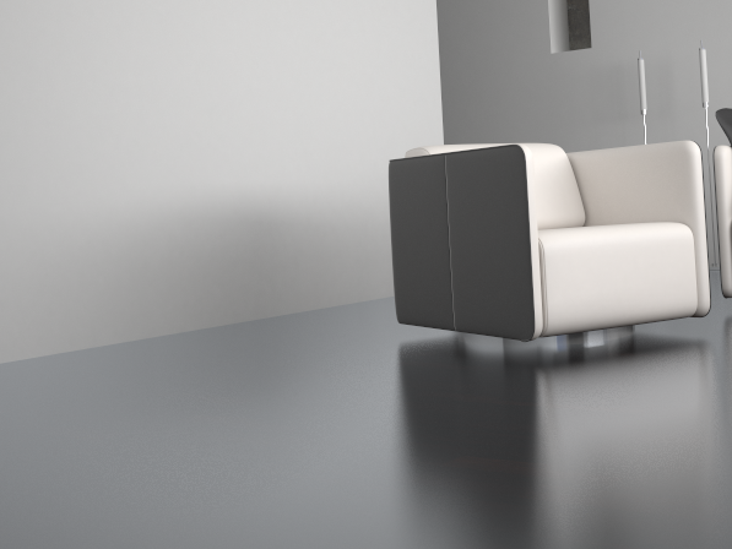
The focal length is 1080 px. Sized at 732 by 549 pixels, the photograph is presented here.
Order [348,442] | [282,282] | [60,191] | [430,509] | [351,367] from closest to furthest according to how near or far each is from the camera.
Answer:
[430,509], [348,442], [351,367], [60,191], [282,282]

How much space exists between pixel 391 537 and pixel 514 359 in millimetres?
1723

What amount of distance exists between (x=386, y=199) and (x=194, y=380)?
2.67m

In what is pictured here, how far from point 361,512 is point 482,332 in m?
1.83

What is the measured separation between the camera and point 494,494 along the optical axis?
6.01ft

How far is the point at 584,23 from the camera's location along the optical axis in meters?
7.43

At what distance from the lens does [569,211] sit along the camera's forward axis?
4.05 meters

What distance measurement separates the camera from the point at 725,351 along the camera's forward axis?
3.21 m

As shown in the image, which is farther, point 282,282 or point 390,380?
point 282,282

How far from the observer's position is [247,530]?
174 cm

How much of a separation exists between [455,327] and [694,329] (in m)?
0.85

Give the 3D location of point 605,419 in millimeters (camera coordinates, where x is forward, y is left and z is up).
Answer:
(2359, -521, -314)

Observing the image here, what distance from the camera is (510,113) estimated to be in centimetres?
755

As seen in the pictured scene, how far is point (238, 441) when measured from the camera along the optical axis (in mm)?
2393

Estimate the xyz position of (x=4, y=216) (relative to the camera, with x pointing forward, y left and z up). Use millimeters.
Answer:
(4006, 1304, 217)

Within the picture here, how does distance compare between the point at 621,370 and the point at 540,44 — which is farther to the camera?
the point at 540,44

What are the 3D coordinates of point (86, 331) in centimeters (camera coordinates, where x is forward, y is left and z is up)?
(430, 107, -21)

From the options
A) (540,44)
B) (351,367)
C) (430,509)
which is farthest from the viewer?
(540,44)

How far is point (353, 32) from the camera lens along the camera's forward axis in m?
5.59

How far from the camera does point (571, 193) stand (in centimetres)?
408

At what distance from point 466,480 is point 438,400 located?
79 centimetres

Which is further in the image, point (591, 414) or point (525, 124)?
point (525, 124)

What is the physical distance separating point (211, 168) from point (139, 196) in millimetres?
424
